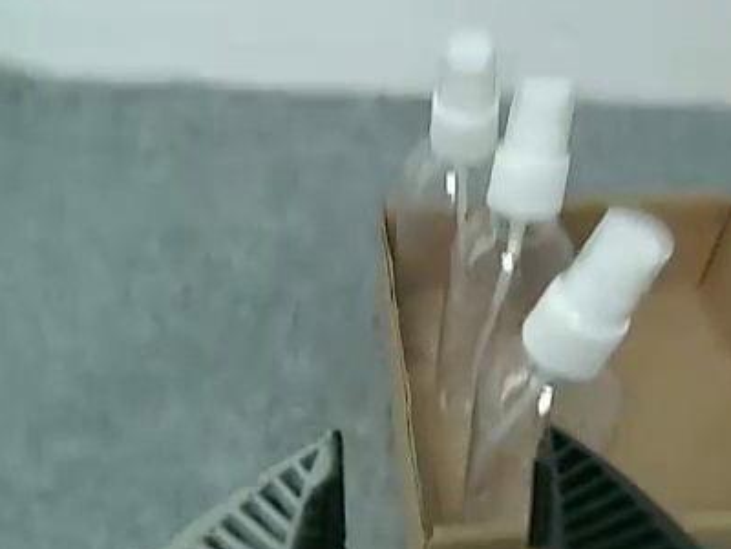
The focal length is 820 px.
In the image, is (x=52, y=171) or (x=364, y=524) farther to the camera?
(x=52, y=171)

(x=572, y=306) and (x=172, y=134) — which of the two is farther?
(x=172, y=134)

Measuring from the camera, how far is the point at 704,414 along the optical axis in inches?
13.70

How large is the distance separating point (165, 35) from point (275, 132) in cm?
13.9

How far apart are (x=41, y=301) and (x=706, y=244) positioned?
31.1 cm

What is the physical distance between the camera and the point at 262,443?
13.00 inches

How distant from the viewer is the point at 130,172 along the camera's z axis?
0.47 meters

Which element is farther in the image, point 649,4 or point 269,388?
point 649,4

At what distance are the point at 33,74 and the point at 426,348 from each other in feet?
1.11

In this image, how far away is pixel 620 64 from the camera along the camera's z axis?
21.29 inches

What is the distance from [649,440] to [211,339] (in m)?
0.20

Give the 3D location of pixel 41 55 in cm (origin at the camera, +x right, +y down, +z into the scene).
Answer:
(-22.2, -15.0, 59.9)

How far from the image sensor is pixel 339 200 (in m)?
0.45

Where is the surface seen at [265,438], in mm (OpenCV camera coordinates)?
(-40, 66, 332)

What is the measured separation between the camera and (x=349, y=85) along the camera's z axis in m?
0.58

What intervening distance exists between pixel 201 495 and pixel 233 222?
6.52 inches

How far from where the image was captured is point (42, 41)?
23.36 inches

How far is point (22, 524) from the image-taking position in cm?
30.9

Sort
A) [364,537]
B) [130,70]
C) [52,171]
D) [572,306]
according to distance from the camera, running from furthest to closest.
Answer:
[130,70], [52,171], [364,537], [572,306]

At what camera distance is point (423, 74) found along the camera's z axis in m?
0.57

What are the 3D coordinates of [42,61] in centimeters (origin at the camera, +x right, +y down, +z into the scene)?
(-22.1, -14.6, 59.9)

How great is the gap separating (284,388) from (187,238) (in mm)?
115

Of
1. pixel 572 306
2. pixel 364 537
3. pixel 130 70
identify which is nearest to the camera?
pixel 572 306
